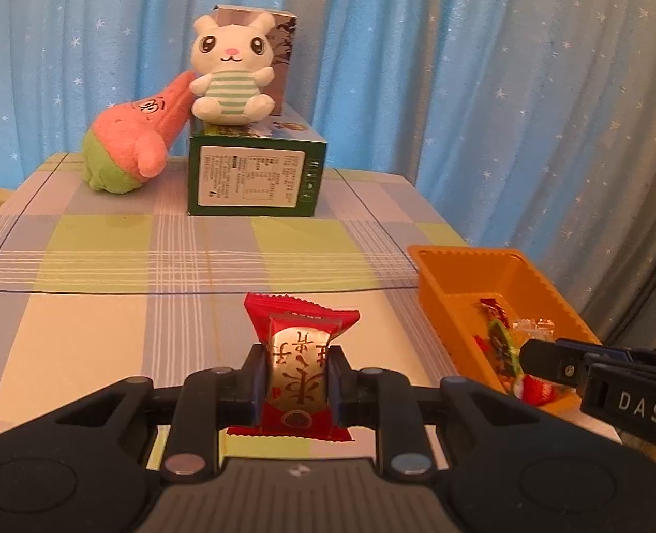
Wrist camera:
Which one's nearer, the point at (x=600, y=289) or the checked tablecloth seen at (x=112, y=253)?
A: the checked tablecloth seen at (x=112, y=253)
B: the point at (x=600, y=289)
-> A
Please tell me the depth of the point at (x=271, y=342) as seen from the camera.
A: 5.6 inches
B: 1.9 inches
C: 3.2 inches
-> A
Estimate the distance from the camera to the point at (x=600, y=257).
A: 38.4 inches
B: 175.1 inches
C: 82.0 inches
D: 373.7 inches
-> A
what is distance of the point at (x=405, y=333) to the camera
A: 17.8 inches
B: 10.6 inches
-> A
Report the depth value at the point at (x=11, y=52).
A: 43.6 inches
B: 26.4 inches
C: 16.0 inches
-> B
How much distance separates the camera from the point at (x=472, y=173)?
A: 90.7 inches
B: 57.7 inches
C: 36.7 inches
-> C
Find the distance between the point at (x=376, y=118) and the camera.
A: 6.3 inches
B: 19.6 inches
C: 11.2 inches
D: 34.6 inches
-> D
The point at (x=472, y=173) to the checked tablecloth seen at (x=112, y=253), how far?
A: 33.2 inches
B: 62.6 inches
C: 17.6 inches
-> A
